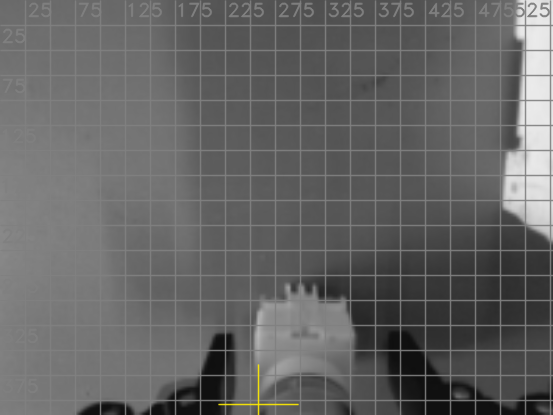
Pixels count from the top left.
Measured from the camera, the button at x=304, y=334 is 4.7 in away.
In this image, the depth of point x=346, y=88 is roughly 5.2 in.
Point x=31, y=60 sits 5.2 in from the camera.
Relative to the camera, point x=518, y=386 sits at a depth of 6.4 in.
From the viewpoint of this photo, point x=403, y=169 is 5.5 in away.
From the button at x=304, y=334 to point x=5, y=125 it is 4.8 in.
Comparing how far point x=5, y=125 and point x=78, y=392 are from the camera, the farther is point x=78, y=392.
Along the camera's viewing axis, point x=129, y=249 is 5.8 in out.
